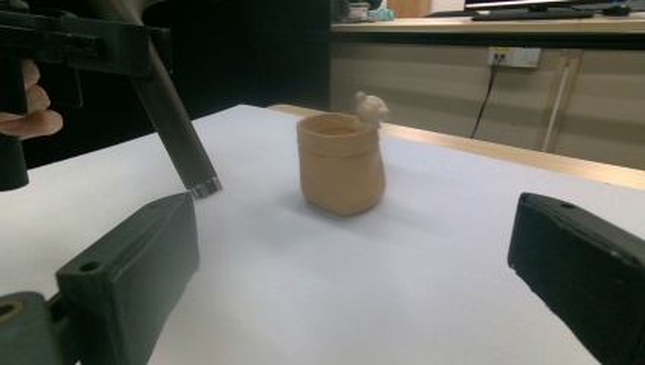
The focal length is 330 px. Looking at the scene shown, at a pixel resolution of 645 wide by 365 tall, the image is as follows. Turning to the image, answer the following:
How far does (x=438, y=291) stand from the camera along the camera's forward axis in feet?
0.73

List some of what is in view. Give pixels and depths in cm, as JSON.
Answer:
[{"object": "cup", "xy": [343, 161], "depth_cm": 28.2}, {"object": "comb handle", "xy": [172, 128], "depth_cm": 17.2}]

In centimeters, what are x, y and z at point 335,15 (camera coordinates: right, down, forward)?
(7.3, -91.2, 180.9)

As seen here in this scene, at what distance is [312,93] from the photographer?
141.9 cm

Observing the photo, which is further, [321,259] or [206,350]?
[321,259]

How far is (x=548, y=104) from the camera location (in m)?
1.25

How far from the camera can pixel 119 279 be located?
0.186 ft

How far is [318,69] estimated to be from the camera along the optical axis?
4.548 ft

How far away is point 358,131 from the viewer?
0.974 ft

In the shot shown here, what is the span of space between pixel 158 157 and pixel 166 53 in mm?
327

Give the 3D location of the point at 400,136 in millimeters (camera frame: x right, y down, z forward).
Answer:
(127, -74, 533)

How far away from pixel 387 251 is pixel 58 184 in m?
0.41

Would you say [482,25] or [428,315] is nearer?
[428,315]

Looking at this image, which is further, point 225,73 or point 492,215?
point 225,73

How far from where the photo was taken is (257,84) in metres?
1.27

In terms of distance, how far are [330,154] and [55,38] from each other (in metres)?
0.19

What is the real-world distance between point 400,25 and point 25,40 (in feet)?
4.93

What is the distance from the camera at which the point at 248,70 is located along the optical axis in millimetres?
1217
